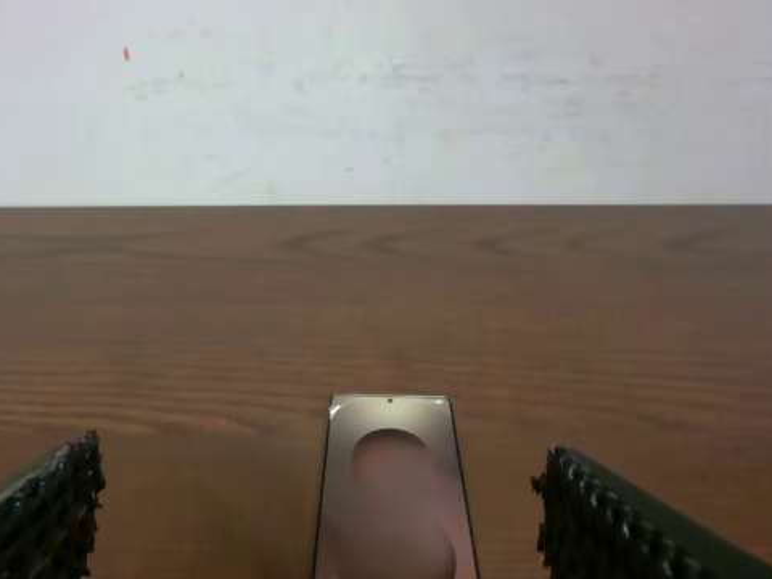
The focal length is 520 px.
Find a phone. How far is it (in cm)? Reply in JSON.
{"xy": [394, 515], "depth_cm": 27.1}
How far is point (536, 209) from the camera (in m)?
0.604
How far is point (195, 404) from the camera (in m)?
0.342
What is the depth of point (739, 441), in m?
0.315
